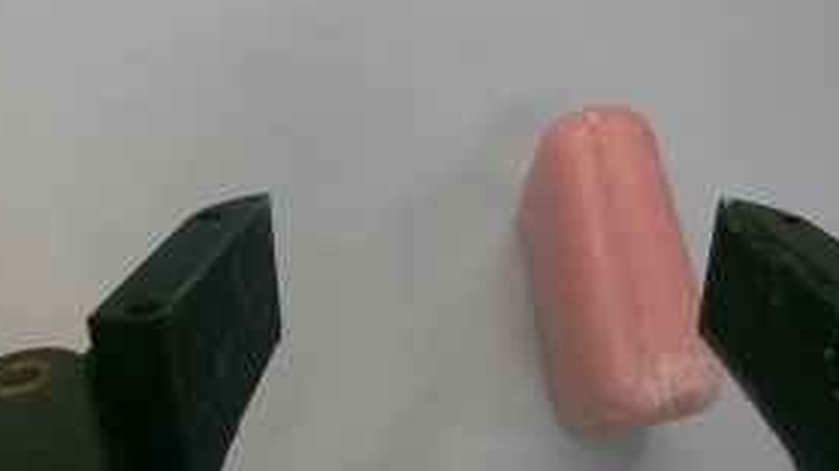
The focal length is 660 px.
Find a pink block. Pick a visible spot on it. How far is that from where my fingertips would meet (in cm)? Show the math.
Where the fingertips would meet: pixel (508, 268), depth ≈ 11.2 cm
Pink block: pixel (614, 279), depth ≈ 14.9 cm
Forward = object depth − fingertip depth = 14.9 − 11.2 = 3.7 cm
Right of the fingertips ≈ 2.7 cm
Down from the fingertips ≈ 0.3 cm
Distance = √(forward² + right² + down²) = √(3.7² + 2.7² + 0.3²) = 4.6 cm
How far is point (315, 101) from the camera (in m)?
0.224
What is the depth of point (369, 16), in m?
0.237
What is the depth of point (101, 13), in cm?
23.2
